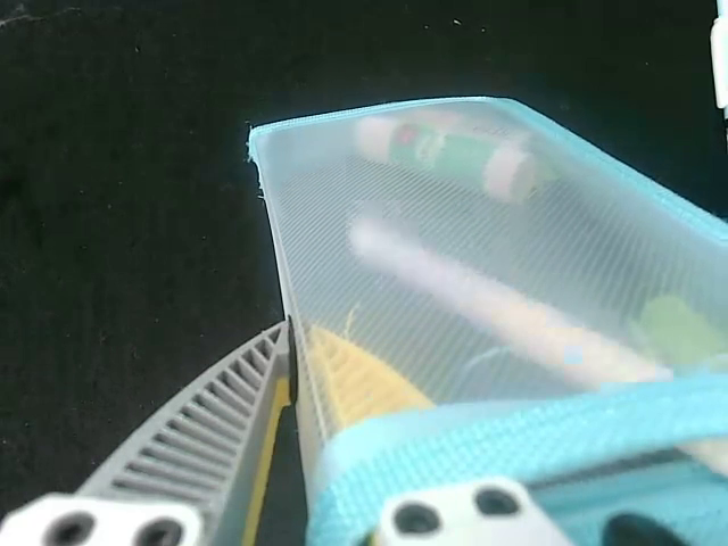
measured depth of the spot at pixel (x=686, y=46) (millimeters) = 245
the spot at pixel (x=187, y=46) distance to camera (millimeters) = 235
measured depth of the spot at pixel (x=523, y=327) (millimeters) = 171
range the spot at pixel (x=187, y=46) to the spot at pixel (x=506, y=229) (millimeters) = 163
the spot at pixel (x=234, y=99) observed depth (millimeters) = 235
